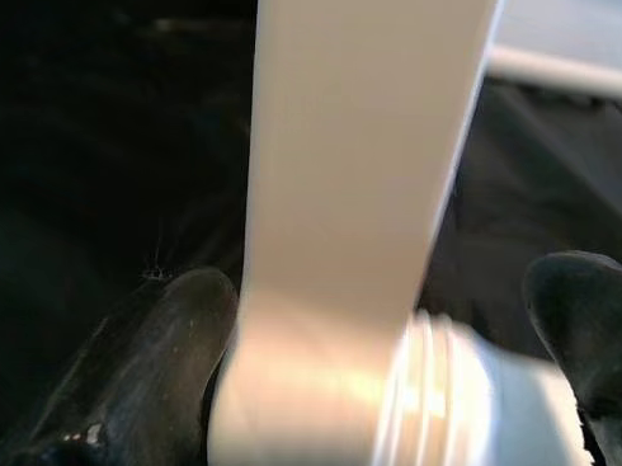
> depth of the spot at pixel (601, 264)
[A] 18.3 centimetres
[B] 8.4 centimetres
B
> Camera distance of the spot at pixel (135, 409)?
[A] 10.2 centimetres
[B] 6.4 centimetres
B
> Could you tell me how far apart the spot at pixel (135, 409) and the spot at pixel (161, 351) really are?
0.9 centimetres
> Is the spot at pixel (161, 351) more distant from the camera than 5 centimetres?
[A] Yes
[B] No
A
